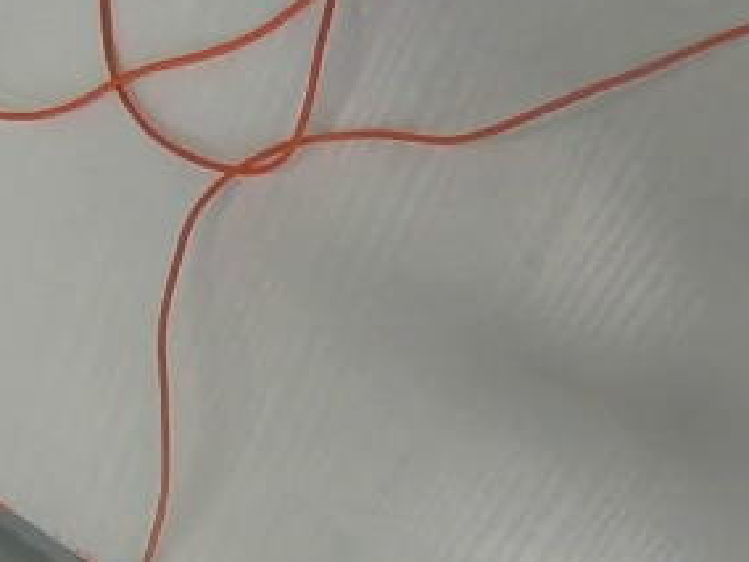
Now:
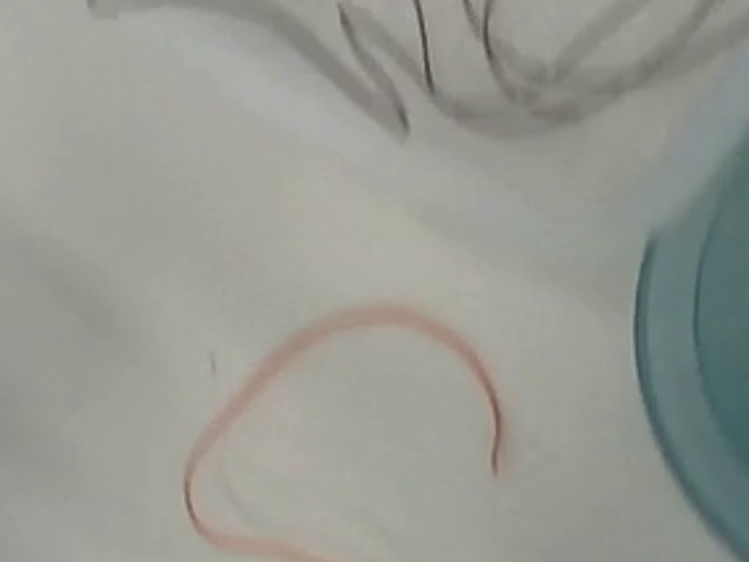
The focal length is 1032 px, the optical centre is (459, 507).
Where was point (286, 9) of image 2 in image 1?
out of view
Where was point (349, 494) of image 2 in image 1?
out of view
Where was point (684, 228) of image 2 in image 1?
out of view
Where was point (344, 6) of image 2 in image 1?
out of view
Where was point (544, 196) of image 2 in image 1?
out of view
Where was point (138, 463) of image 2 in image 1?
out of view
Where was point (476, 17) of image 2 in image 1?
out of view
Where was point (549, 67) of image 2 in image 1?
out of view
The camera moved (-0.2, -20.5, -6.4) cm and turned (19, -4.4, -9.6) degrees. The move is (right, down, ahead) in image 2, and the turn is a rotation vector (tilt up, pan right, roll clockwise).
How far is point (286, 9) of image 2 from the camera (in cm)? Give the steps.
Match in image 1: out of view, so can't triangulate
Depth by eye ≈ 39.8 cm
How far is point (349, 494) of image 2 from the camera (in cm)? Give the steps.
Match in image 1: out of view, so can't triangulate
Depth by eye ≈ 36.5 cm
